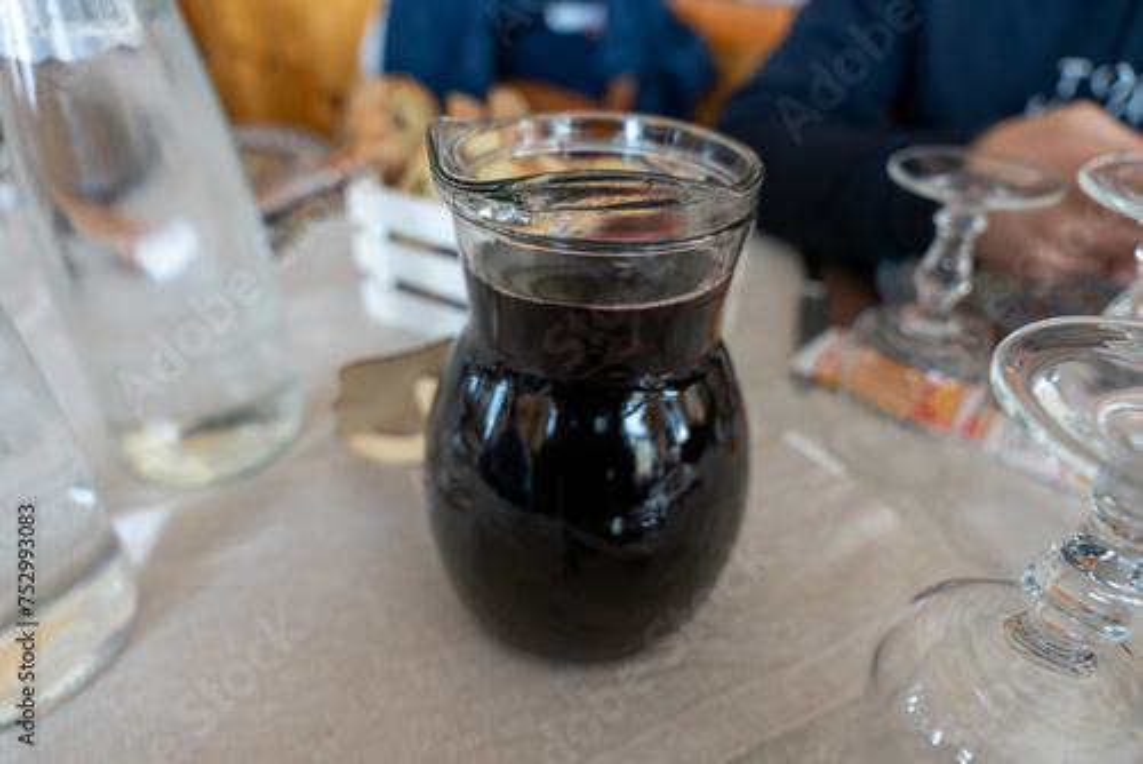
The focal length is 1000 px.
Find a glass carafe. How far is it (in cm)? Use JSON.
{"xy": [590, 376], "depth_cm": 29.5}
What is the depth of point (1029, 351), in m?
0.259
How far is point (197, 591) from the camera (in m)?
0.362
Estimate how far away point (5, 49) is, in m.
0.350
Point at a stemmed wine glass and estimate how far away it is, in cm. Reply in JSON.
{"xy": [940, 275], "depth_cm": 44.9}
